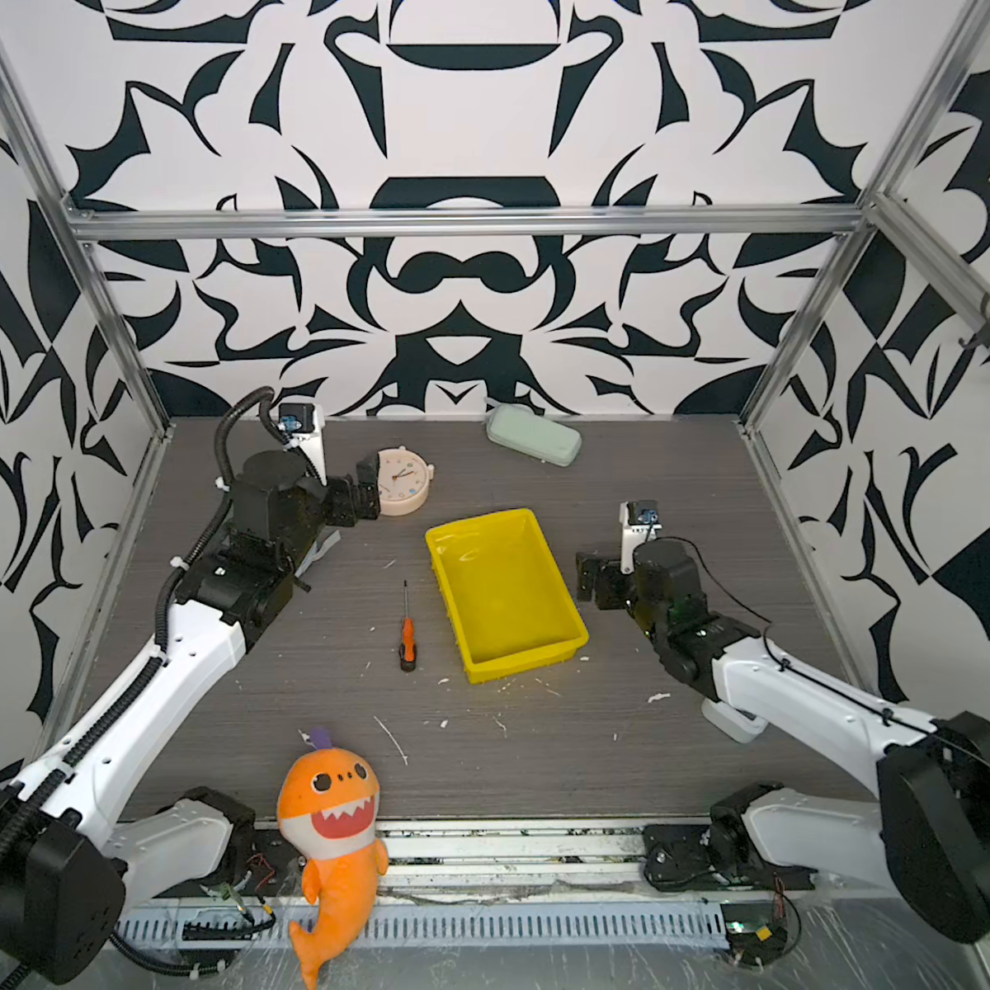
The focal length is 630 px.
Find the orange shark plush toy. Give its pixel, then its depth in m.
(326, 804), 0.721 m
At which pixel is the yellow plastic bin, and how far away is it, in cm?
(511, 608), 98.7 cm
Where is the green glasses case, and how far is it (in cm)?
(516, 428), 119.3 cm
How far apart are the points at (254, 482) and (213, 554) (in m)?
0.087
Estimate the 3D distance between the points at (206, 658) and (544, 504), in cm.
75.6
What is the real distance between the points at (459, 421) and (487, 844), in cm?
75.7
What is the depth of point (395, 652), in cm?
93.0
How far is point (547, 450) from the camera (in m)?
1.144
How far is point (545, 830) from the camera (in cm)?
78.3
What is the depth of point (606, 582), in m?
0.799
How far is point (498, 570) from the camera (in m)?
1.006
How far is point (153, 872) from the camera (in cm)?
53.9
